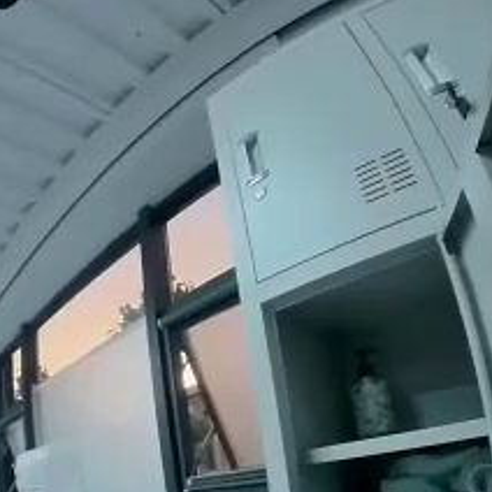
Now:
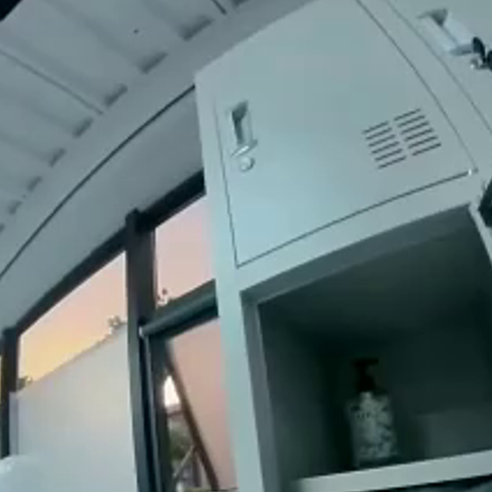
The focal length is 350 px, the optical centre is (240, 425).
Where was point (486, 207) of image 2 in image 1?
[449, 237]
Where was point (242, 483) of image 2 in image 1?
[269, 462]
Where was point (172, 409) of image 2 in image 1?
[191, 394]
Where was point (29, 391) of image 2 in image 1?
[50, 383]
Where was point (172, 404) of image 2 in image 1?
[191, 390]
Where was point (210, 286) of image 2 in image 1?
[224, 279]
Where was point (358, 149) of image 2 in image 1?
[351, 184]
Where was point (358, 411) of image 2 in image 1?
[360, 394]
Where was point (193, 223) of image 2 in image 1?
[203, 217]
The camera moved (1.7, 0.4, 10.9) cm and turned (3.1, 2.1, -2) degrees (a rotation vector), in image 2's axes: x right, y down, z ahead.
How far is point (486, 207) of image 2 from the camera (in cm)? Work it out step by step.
Match in image 1: (449, 237)
Lens distortion: too large to triangulate
Estimated depth ≈ 22.3 cm
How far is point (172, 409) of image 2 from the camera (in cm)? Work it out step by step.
Match in image 1: (191, 394)
Lens distortion: small
Without the rotation = (191, 394) rotated by (-3.1, -2.1, 2) degrees = (179, 411)
Disparity in x = 179 − 172 = 7 px, too small to triangulate
Estimated depth ≈ 147.2 cm
